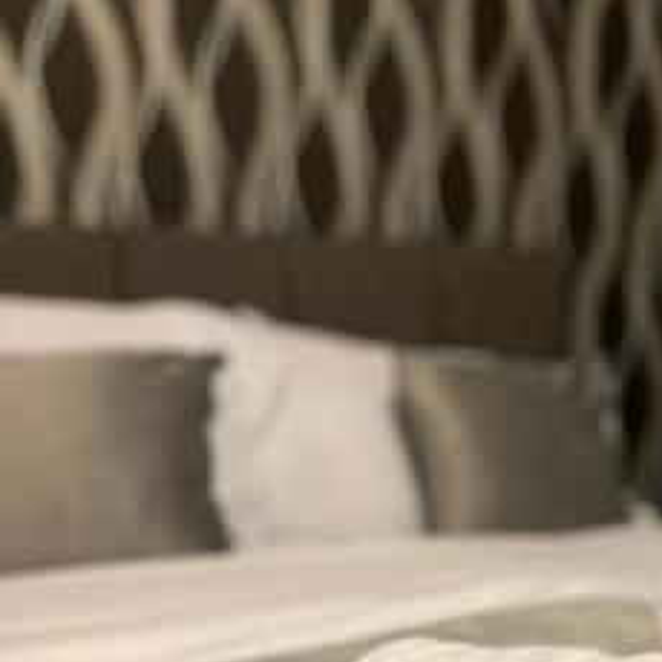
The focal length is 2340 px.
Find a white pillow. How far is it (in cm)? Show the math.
Location: (315, 441)
Edge pixels: (292, 326), (335, 539)
Apparent span = √((335 - 292)² + (539 - 326)²) = 217 px
True span ≈ 38.7 cm
Depth = focal length × true span / apparent span = 2340 × 38.7 / 217 = 417.3 cm
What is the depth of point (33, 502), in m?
3.694
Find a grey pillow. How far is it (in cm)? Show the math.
Location: (510, 441)
Edge pixels: (398, 398), (620, 487)
Apparent span = √((620 - 398)² + (487 - 398)²) = 239 px
True span ≈ 44.5 cm
Depth = focal length × true span / apparent span = 2340 × 44.5 / 239 = 435.7 cm
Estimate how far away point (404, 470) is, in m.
4.278
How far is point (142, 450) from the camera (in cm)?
381.9
